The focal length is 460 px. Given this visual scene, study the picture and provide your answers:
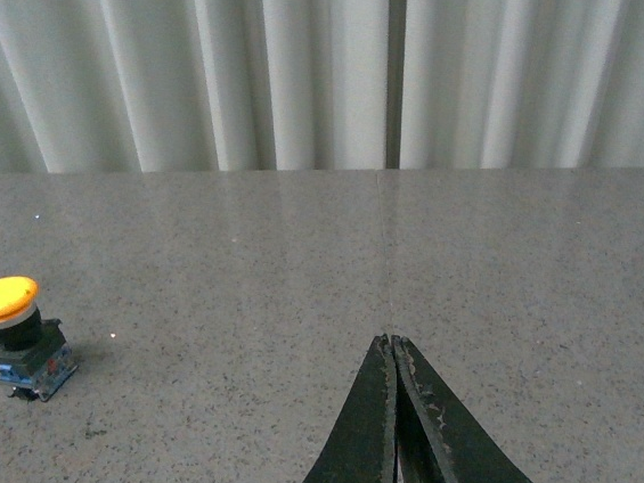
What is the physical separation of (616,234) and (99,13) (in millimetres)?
667

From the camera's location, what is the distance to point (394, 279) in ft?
1.32

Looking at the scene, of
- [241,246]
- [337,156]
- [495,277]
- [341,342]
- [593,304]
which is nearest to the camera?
[341,342]

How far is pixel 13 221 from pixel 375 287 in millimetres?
426

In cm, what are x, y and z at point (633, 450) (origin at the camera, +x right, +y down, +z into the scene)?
(17.8, 11.9, 24.9)

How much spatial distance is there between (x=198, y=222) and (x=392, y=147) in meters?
0.31

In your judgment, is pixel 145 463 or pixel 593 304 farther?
pixel 593 304

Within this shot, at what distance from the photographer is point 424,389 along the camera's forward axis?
3.06 inches

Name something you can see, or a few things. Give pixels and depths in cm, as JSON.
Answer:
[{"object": "yellow button", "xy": [8, 305], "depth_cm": 26.4}]

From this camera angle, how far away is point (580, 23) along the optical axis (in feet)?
1.84

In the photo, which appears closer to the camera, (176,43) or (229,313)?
(229,313)

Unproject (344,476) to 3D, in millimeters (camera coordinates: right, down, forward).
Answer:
(3, 32, 60)

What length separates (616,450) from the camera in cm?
24.9

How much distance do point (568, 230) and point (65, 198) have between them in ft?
1.94

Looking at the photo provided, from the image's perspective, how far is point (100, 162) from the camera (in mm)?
693

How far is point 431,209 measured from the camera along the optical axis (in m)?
0.52

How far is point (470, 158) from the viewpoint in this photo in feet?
2.16

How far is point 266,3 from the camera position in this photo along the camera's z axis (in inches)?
22.02
